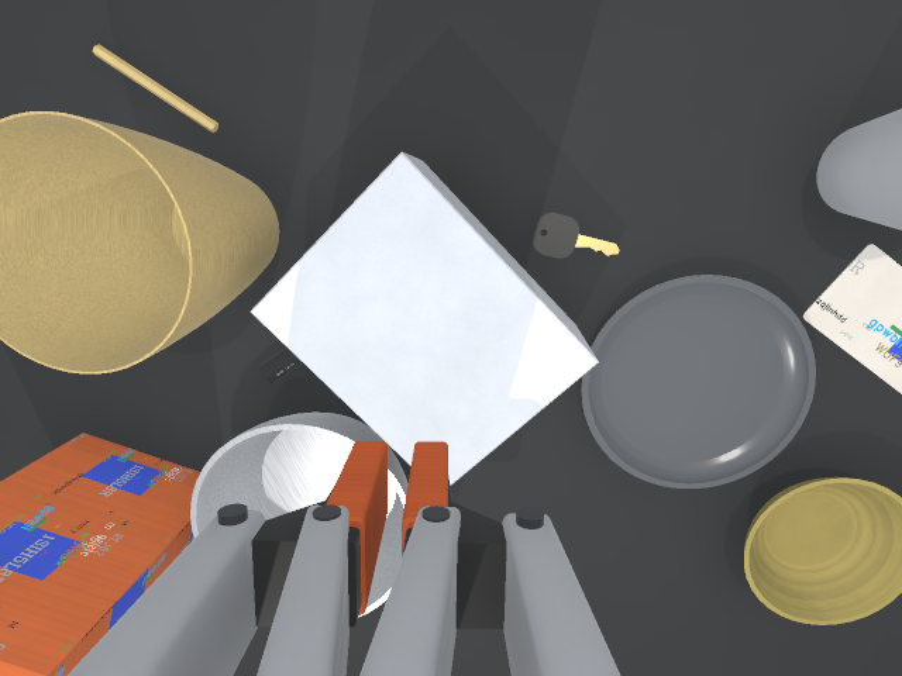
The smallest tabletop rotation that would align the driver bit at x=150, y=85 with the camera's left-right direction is 33 deg.
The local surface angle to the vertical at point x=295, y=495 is 90 deg.
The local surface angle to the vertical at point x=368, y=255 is 90 deg.
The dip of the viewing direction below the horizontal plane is 75 deg.
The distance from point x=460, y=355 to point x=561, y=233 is 0.107 m.
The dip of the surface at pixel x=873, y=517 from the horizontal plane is 44 deg.
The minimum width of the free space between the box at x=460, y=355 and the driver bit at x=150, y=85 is 0.096 m.
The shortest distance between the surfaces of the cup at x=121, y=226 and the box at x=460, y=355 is 0.011 m.
